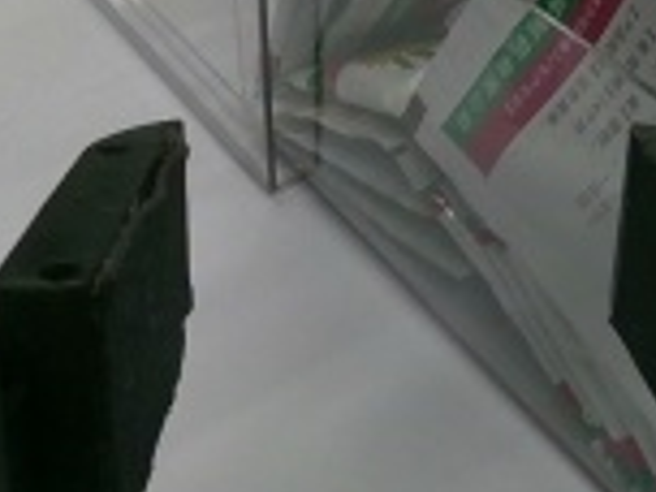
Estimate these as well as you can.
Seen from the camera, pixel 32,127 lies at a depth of 267 mm.
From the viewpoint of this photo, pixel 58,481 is 78 mm away.
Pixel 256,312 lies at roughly 230 mm from the camera.
